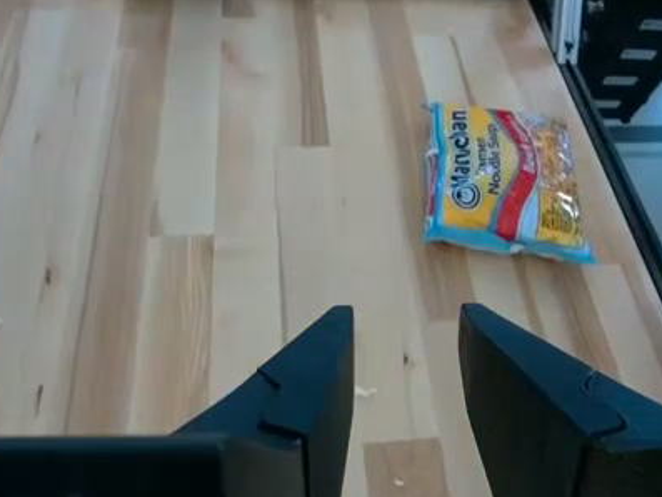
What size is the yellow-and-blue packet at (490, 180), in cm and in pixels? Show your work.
Real span ≈ 10.8 cm
Opposite edges: (425, 173), (574, 189)
Span in pixels = sqrt((574 - 425)^2 + (189 - 173)^2) = 150 px
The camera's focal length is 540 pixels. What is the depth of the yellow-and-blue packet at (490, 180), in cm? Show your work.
Depth = focal length * real span / span in pixels = 540 * 10.8 / 150 = 38.9 cm
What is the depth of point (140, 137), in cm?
41.4
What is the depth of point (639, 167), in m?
1.615
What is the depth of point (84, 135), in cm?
40.8
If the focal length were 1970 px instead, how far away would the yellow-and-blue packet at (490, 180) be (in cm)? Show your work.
Depth = focal length * real span / span in pixels = 1970 * 10.8 / 150 = 141.8 cm
